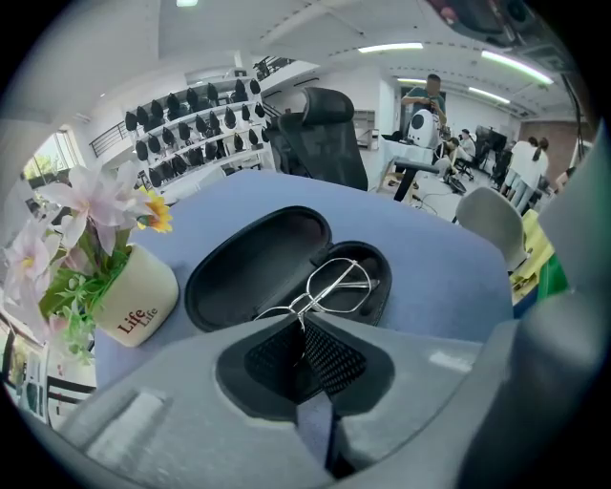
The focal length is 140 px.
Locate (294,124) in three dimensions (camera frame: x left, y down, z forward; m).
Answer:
(0.034, -0.488, 0.497)

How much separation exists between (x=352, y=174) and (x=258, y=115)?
7.703 feet

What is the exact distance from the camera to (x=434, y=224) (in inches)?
7.99

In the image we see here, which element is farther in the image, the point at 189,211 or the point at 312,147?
the point at 312,147

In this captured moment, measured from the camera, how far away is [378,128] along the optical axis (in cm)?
364.9

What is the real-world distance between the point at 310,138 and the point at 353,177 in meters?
0.32

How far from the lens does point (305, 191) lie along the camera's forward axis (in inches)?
12.80

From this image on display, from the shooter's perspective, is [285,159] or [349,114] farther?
[285,159]

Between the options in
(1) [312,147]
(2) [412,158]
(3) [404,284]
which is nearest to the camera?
(3) [404,284]

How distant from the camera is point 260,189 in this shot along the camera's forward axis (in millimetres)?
366

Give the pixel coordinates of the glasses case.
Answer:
(253,261)

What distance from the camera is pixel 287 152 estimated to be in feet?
5.16

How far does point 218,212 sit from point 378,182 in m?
2.11

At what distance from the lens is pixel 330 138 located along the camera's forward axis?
2.007 feet

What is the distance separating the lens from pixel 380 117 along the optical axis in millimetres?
3444

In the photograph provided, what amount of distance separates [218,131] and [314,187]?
2.41 metres

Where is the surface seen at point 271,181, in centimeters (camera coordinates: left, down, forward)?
(9.0, -17.7, 39.6)

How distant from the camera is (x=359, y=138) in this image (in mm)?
4037
